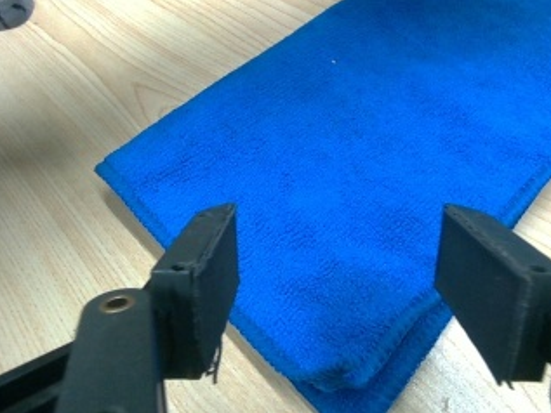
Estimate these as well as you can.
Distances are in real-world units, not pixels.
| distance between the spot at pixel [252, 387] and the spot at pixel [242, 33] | 201 mm |
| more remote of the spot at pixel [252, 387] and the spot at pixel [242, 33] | the spot at pixel [242, 33] |
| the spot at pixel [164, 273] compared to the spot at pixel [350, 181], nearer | the spot at pixel [164, 273] |
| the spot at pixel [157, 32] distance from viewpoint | 251 mm |
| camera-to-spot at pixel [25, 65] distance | 253 mm |
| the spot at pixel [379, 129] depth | 176 mm |
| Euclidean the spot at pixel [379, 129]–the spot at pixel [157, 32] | 166 mm |
